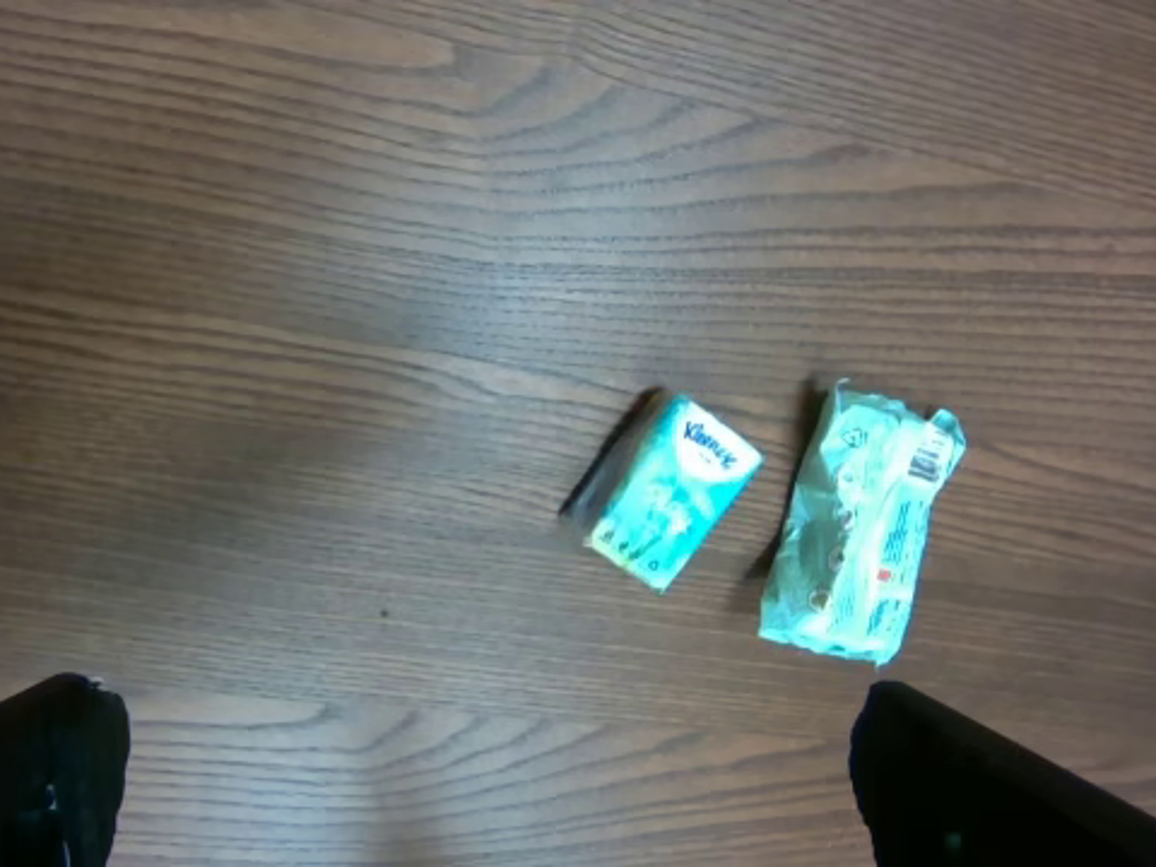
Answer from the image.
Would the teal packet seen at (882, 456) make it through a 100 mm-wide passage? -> Yes
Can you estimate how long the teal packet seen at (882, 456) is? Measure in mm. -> 115
